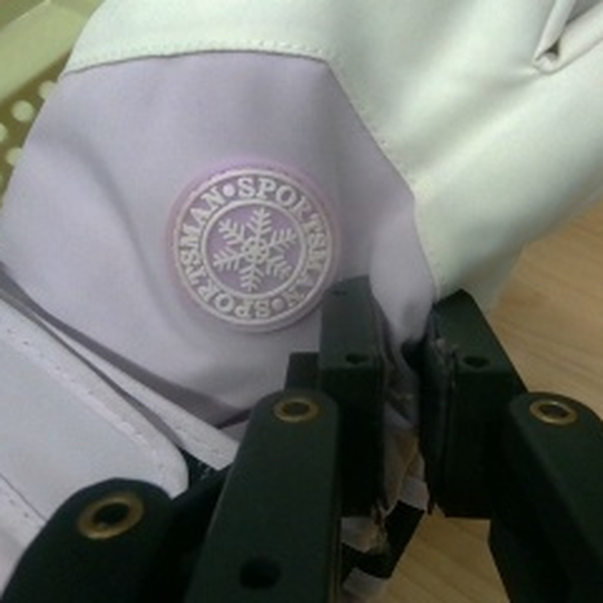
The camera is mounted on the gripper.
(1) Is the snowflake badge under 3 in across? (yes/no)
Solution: yes
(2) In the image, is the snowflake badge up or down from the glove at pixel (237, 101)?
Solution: down
